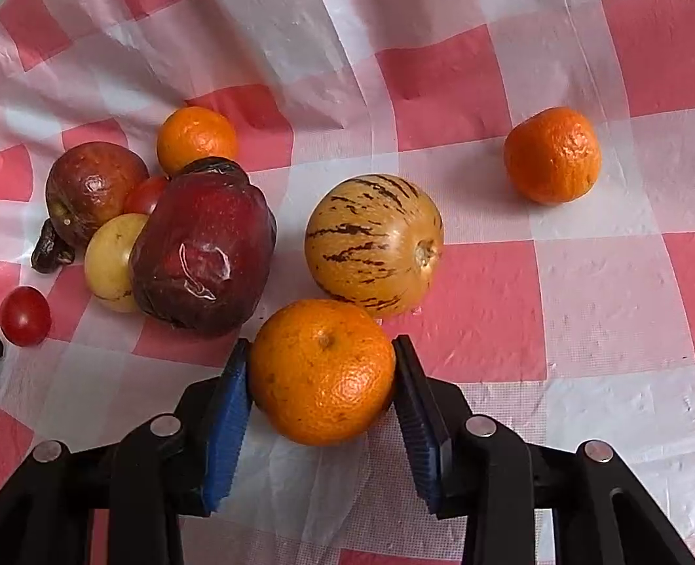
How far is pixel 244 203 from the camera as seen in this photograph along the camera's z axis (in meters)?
0.139

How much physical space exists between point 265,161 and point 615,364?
0.633 ft

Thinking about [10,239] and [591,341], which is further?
[10,239]

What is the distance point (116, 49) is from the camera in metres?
0.162

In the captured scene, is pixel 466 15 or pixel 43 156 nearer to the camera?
pixel 466 15

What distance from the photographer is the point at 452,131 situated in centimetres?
17.7

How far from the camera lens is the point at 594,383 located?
0.351 feet

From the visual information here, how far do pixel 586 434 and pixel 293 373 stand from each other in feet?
0.290

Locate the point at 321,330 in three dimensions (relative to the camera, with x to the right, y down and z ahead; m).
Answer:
(-0.007, 0.013, 0.106)

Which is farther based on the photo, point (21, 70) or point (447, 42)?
point (21, 70)

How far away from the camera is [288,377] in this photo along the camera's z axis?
0.330ft

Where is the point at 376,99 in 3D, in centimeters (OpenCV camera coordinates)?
(1.5, -9.0, 18.4)

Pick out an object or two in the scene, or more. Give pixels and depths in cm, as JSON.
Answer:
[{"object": "shrivelled brown-red apple", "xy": [93, 191], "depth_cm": 18.1}, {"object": "pale yellow round fruit", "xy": [113, 263], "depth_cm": 15.4}, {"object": "small red cherry tomato", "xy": [25, 315], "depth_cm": 17.8}, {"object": "big wrinkled dark-red apple", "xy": [205, 256], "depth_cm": 12.5}, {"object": "small orange mandarin", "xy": [196, 141], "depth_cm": 18.0}]

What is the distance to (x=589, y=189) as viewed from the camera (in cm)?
13.4

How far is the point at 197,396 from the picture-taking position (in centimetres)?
8.9

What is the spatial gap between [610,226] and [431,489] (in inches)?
4.91

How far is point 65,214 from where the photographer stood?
0.186 m

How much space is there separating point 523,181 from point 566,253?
32 mm
